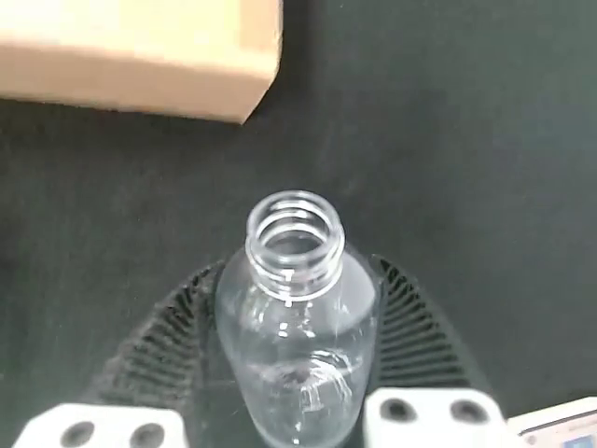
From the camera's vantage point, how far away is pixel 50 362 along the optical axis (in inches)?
6.46

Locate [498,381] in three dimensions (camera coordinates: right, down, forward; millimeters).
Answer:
(109, 86, 226)

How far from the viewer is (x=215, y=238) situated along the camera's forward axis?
0.614 ft

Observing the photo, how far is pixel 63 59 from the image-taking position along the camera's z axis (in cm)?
13.8

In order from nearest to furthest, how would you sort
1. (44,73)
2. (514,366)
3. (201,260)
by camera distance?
(44,73), (201,260), (514,366)

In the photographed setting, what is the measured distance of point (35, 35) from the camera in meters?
0.126

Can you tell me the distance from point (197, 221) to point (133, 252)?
29 mm

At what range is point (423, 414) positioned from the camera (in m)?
0.078

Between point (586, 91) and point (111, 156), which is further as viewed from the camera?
point (586, 91)

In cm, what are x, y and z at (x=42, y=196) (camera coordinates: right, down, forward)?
(-9.9, -0.9, 16.8)

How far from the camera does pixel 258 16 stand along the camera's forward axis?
0.574 feet

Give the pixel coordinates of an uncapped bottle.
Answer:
(297,328)

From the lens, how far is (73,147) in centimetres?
17.3

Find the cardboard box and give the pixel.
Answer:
(140, 55)

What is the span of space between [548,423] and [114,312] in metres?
0.229

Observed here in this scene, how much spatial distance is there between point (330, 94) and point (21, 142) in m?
0.137

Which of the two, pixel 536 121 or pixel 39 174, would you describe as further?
pixel 536 121

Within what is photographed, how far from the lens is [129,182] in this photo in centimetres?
17.8

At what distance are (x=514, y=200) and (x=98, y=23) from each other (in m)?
0.228
